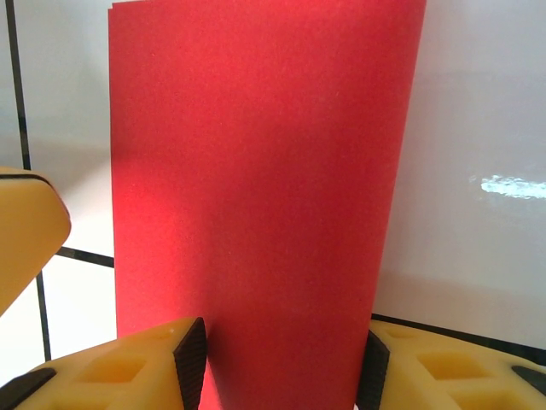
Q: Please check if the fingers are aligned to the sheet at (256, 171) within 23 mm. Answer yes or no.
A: No.
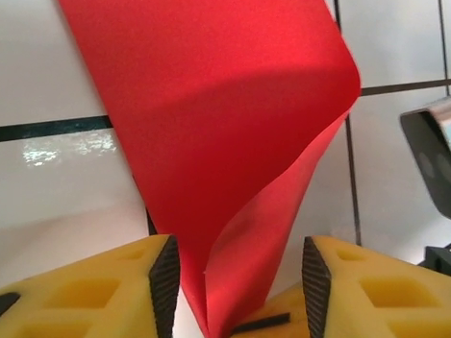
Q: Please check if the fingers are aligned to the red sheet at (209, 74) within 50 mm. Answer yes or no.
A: Yes.
